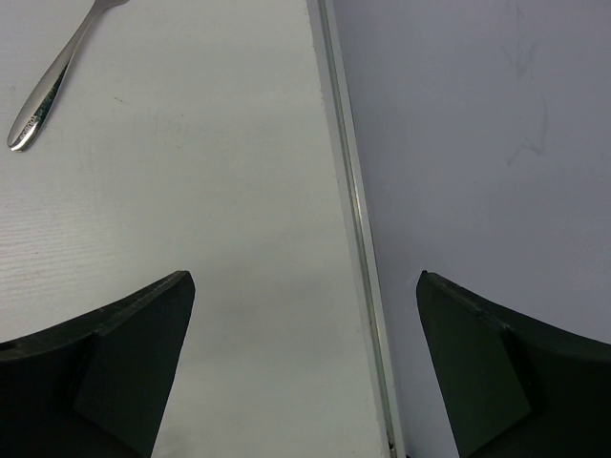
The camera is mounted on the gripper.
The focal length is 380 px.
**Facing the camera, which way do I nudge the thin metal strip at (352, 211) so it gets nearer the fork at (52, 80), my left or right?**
right

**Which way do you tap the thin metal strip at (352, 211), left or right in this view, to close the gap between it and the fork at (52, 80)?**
left

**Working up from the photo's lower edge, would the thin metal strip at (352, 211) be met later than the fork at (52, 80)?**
no

